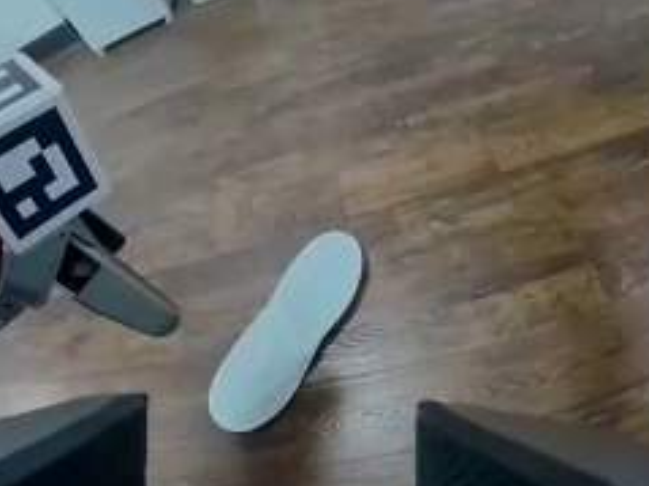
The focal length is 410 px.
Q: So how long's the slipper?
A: I'd put the slipper at 33.2 centimetres.
